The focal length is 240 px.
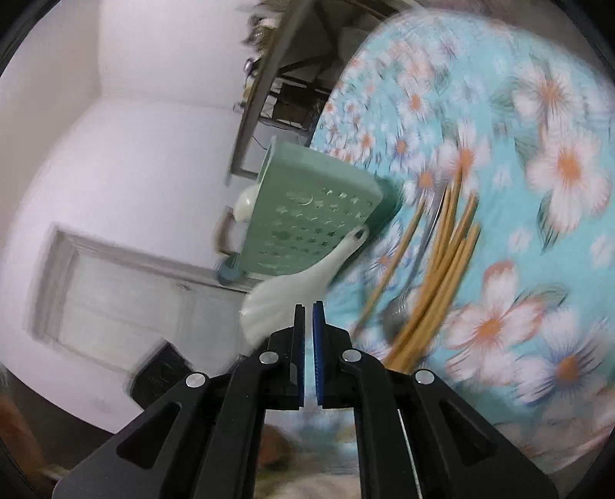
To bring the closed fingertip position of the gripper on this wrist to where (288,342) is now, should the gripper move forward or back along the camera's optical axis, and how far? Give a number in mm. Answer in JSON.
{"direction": "back", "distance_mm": 33}

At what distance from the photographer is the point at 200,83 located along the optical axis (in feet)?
5.608

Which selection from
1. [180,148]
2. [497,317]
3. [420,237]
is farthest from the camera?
[180,148]

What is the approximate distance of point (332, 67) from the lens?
1040mm

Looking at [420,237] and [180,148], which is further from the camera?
[180,148]

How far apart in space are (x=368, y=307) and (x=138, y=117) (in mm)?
2674

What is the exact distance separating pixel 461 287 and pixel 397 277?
0.078 metres

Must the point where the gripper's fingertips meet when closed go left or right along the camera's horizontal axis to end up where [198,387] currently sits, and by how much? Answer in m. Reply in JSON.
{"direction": "left", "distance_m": 0.036}

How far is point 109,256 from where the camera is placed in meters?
1.402

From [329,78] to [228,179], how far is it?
1.113m

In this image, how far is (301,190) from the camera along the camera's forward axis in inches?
9.05

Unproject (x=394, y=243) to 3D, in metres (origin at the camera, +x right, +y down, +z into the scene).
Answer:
(0.094, -0.011, 0.235)

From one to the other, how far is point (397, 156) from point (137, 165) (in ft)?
6.755

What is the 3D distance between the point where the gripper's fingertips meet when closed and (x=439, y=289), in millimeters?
114

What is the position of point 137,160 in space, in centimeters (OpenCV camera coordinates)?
(-142.2, -79.5, 152.2)

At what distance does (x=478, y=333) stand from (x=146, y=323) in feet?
6.119

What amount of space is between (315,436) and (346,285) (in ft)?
0.781

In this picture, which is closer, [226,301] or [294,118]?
[294,118]

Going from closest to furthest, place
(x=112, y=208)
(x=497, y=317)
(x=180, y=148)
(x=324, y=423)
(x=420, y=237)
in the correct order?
(x=497, y=317) → (x=420, y=237) → (x=324, y=423) → (x=112, y=208) → (x=180, y=148)

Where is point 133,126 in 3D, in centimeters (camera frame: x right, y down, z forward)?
(-167.3, -124.1, 160.5)

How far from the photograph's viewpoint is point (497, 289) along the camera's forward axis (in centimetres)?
11.6

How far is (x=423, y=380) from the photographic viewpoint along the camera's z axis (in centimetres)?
6.5

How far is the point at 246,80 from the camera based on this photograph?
1.111 metres

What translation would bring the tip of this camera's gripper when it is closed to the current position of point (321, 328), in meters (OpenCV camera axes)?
(0.006, -0.003, -0.027)

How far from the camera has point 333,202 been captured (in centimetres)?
24.4

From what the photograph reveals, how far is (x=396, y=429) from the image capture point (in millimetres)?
46
